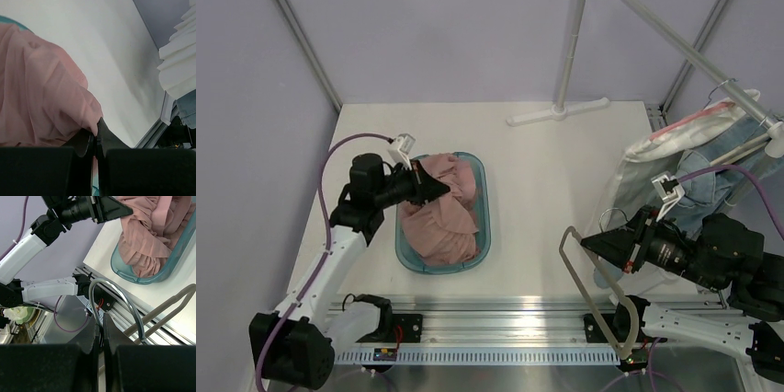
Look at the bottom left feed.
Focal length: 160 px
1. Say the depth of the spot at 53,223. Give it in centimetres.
44.2 centimetres
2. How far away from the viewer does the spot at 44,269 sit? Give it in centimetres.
87.4 centimetres
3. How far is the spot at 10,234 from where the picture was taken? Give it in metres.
0.722 metres
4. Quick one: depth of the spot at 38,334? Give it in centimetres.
104.4 centimetres
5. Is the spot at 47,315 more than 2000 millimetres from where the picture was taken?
No
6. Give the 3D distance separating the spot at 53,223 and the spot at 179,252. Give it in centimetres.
37.5 centimetres
